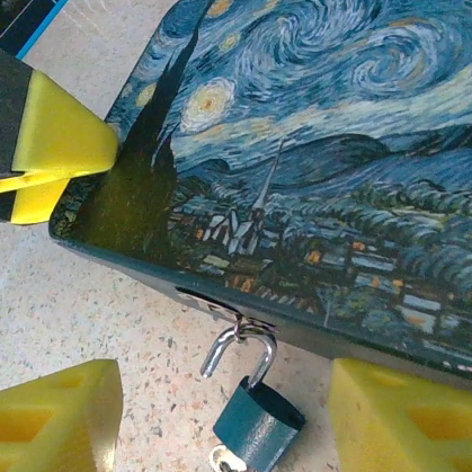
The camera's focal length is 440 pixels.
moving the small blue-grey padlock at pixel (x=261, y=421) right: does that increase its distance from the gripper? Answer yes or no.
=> yes
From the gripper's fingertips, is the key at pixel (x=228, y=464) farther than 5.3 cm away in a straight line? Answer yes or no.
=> yes
